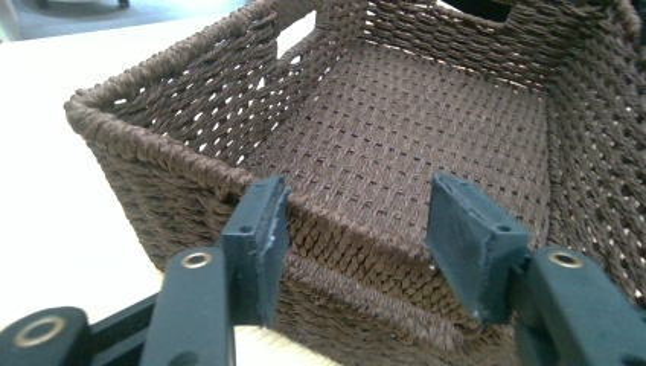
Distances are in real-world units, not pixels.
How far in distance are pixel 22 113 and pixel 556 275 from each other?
0.39 meters

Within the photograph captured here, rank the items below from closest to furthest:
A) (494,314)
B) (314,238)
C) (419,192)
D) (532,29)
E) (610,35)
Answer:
1. (494,314)
2. (314,238)
3. (419,192)
4. (610,35)
5. (532,29)

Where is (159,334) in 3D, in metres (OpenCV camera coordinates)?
(-0.025, 0.023, 0.049)

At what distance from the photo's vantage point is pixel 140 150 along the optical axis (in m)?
0.13

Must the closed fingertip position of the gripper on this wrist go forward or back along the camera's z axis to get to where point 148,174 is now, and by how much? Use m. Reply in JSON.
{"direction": "forward", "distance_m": 0.031}

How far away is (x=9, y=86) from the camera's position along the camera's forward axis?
30.7 centimetres

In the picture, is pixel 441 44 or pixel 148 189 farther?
pixel 441 44

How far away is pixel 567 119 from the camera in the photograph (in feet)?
1.05

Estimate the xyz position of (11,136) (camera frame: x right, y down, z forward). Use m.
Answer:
(-0.255, -0.038, 0.268)

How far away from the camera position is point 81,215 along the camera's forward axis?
23.0 cm

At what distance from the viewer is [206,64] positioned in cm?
21.5

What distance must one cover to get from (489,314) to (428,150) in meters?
0.25

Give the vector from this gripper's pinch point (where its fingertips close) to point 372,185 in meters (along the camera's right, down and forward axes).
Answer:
(0.032, -0.006, 0.164)

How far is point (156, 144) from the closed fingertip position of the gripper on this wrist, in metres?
0.08

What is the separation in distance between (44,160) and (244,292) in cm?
27.5

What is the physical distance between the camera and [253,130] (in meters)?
0.28

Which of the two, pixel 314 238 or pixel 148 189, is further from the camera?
pixel 148 189

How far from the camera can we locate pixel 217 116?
0.24 metres

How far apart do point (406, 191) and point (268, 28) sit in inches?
6.76

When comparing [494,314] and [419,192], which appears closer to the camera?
[494,314]

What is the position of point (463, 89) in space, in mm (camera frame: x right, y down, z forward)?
(164, -109, 383)

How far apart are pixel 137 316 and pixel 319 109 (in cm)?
28.9

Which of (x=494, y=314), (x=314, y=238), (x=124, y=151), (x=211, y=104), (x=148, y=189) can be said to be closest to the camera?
(x=494, y=314)

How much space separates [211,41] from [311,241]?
164 mm

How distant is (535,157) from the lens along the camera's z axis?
321 mm

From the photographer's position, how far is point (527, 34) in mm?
366

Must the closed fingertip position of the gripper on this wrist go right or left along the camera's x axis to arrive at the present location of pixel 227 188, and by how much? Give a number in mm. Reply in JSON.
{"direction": "left", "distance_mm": 43}
